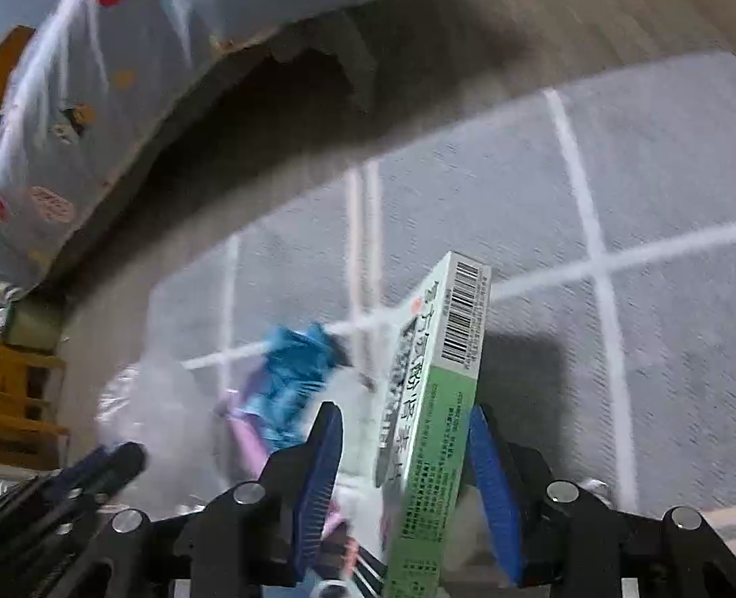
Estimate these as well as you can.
Q1. Could you estimate how far pixel column 63, row 450 is from the camera?
(A) 3989 millimeters (B) 1147 millimeters (C) 7439 millimeters (D) 2138 millimeters
A1. B

Q2. Could you work out the distance between the green medicine box seen at column 446, row 401 and pixel column 529, row 256?
(A) 65 millimeters (B) 99 millimeters
A2. B

Q3. pixel column 608, row 402 or the green medicine box seen at column 446, row 401 nearer to camera
(A) the green medicine box seen at column 446, row 401 (B) pixel column 608, row 402
A3. A

Q4. depth from camera for pixel column 588, row 254
(A) 589 millimeters (B) 166 millimeters (C) 254 millimeters (D) 387 millimeters
A4. B

Q5. Let me know the depth of pixel column 68, row 297.
(A) 2621 millimeters (B) 4909 millimeters (C) 747 millimeters (D) 1399 millimeters
A5. D

